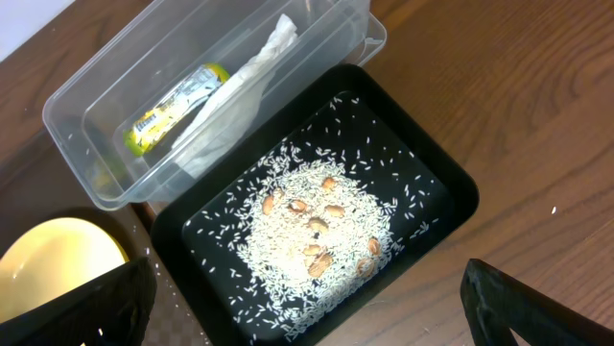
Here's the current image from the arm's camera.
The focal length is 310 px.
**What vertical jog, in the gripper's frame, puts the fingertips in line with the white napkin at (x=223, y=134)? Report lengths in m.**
Down: 0.022 metres

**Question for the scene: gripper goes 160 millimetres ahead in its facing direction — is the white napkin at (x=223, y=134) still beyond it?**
Yes

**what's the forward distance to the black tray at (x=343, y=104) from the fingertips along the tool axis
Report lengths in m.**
0.265 metres

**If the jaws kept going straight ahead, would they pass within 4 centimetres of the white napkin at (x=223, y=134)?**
No

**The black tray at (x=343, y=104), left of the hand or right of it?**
Right

